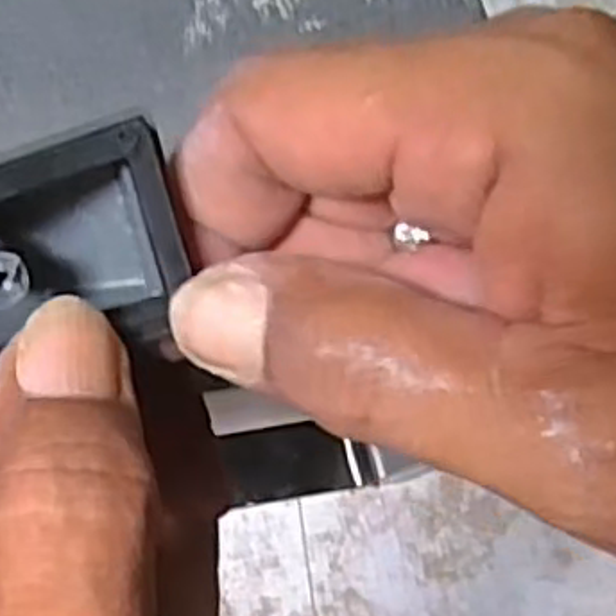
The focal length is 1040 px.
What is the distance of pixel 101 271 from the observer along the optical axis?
0.179m

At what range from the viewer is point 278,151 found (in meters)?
0.159

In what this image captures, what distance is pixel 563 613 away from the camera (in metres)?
0.675

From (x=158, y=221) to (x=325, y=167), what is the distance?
0.028 metres

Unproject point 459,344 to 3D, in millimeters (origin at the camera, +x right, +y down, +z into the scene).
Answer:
(21, 5, 153)

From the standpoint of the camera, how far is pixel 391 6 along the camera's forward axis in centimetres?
32.3

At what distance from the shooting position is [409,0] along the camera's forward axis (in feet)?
1.065

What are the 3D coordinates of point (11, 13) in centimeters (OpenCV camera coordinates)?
(-8.9, -8.8, 30.2)

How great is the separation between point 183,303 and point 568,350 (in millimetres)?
58

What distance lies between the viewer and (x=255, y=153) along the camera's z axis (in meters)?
0.161

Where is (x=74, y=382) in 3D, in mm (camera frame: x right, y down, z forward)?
(-35, 11, 154)

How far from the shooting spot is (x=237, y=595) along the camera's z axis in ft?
2.111

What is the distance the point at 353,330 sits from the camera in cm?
15.6

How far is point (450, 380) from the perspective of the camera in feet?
0.495
